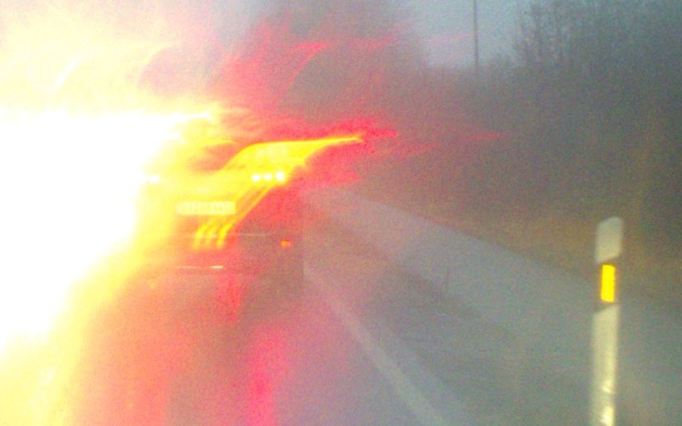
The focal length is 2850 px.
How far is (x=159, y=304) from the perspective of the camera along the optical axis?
958 inches

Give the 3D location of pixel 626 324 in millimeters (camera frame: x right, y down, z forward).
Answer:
(1437, 556, 14426)

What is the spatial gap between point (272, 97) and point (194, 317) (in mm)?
1993

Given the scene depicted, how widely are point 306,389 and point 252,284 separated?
100 cm

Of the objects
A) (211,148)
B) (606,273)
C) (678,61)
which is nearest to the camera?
(606,273)

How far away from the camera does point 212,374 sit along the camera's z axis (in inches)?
958

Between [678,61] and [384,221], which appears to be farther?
[678,61]

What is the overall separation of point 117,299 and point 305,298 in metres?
1.62

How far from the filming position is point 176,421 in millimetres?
24233

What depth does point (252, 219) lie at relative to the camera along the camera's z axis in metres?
24.3

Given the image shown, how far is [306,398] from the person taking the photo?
80.1ft

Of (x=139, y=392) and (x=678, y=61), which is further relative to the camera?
(x=678, y=61)

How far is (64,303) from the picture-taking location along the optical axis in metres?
24.2

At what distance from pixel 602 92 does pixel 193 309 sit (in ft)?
74.0

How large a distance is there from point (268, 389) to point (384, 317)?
5.25 ft

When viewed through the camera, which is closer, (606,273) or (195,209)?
(606,273)

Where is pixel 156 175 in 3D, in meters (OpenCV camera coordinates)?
(-1.57, -0.31, 24.30)

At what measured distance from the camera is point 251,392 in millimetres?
24370

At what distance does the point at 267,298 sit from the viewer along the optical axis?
24326 millimetres

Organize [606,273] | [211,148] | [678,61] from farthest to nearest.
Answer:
[678,61]
[211,148]
[606,273]

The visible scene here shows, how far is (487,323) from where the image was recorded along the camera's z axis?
47.6ft

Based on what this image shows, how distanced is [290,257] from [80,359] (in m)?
1.99

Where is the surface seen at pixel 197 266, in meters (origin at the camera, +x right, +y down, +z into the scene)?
(-1.24, 0.46, 24.63)
